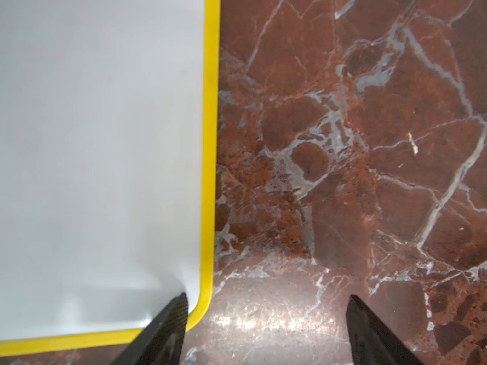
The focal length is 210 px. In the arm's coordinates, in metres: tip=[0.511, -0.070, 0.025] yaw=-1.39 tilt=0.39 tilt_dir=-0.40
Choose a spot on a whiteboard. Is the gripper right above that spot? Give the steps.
Whiteboard: at (82, 76)
Spot straight below the gripper: (257, 290)
Gap right in the image ≈ -0.065 m
Gap up in the image ≈ 0.090 m
Image right, in the arm's axes = (cos(yaw), sin(yaw)) = (cos(-1.39), sin(-1.39)) = (0.180, -0.984)
Image up, in the arm's axes = (-sin(yaw), cos(yaw)) = (0.984, 0.180)
Move = gap right * image right + gap up * image up = -0.065 * (0.180, -0.984) + 0.090 * (0.984, 0.180) = (0.077, 0.080) m
Target = tip + move = (0.511, -0.070) + (0.077, 0.080) = (0.588, 0.010) m
Length of the move = sqrt(0.077^2 + 0.080^2) = 0.111 m
Lined up (within 0.02 m)? 0.111 >= 0.02, so no
